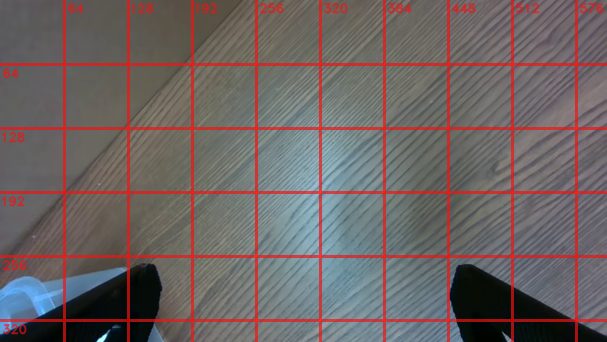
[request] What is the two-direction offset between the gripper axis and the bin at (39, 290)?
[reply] Left 26.0 cm, down 16.4 cm
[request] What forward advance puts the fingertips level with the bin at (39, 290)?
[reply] Around 15.2 cm
